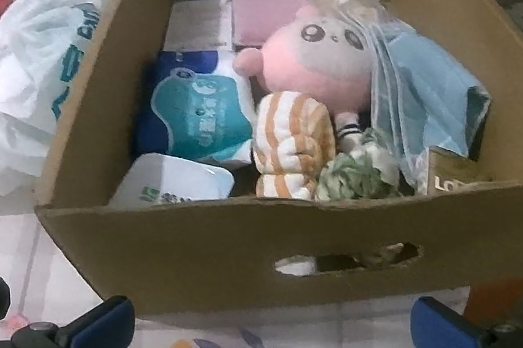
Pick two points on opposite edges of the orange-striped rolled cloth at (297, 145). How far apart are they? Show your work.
Actual size: about 5.4 cm
Endpoints: (253, 143), (335, 147)
Size in pixels = sqrt((335 - 253)^2 + (147 - 143)^2) = 82 px
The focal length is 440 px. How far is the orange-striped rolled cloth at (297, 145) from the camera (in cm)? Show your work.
Depth = focal length * actual size / size in pixels = 440 * 5.4 / 82 = 29.0 cm
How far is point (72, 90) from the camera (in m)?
0.221
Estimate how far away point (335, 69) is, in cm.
30.6
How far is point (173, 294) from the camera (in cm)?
23.5
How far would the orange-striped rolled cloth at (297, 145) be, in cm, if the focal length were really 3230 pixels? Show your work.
Depth = focal length * actual size / size in pixels = 3230 * 5.4 / 82 = 212.7 cm
